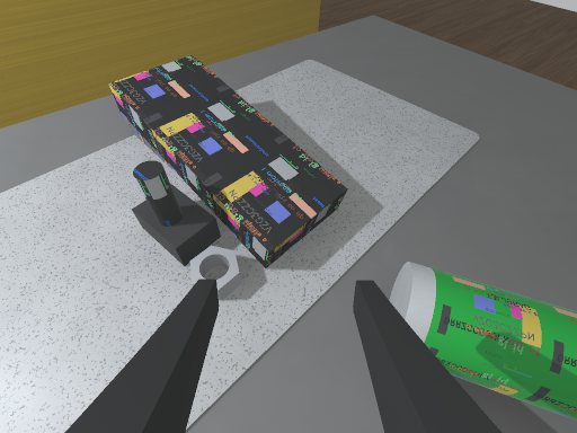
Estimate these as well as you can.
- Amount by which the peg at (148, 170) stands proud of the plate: 57 mm
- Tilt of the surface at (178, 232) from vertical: 90 deg
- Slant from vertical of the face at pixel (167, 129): 79 deg
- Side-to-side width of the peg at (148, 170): 22 mm
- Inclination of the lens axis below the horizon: 51 deg
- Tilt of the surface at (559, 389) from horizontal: 58 deg
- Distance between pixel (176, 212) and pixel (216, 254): 51 mm
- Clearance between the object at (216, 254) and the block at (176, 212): 12 mm
